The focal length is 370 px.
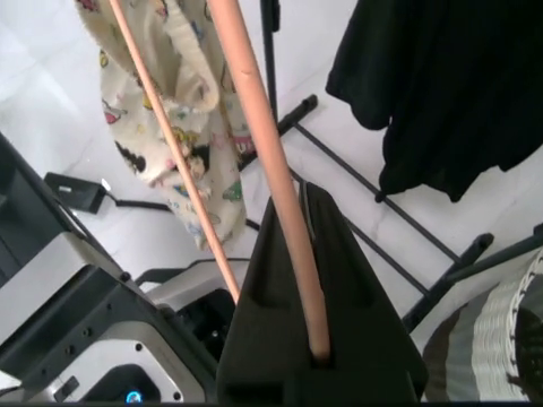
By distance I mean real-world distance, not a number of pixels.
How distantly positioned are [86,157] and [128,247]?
0.379 metres

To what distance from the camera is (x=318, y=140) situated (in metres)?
1.277

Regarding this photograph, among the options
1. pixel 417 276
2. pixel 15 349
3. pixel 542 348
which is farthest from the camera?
pixel 417 276

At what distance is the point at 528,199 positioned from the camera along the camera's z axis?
1160mm

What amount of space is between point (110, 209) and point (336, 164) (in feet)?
2.544

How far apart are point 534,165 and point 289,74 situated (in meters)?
0.902

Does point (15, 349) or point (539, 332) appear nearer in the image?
point (15, 349)

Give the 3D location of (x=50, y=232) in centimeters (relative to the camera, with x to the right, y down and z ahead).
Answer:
(-24.9, 3.3, 40.7)

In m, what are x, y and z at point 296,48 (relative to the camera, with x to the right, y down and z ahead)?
(0.101, -0.612, 1.438)

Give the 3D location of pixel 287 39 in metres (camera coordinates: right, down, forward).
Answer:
(0.066, -0.656, 1.455)

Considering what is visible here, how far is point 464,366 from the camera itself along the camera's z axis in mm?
738

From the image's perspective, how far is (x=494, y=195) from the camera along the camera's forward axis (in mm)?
1175

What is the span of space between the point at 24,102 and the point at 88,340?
1.347 metres

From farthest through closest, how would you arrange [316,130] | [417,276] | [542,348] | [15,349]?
[316,130] → [417,276] → [542,348] → [15,349]

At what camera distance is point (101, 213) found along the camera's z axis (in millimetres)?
1210

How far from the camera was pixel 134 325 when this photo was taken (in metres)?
0.389

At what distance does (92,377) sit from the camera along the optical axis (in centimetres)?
36.9

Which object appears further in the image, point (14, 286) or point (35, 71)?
point (35, 71)

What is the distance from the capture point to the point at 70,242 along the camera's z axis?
1.302ft

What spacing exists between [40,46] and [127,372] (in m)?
1.588

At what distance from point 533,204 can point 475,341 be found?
26.67 inches

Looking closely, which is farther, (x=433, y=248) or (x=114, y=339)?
(x=433, y=248)

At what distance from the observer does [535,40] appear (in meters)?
0.437
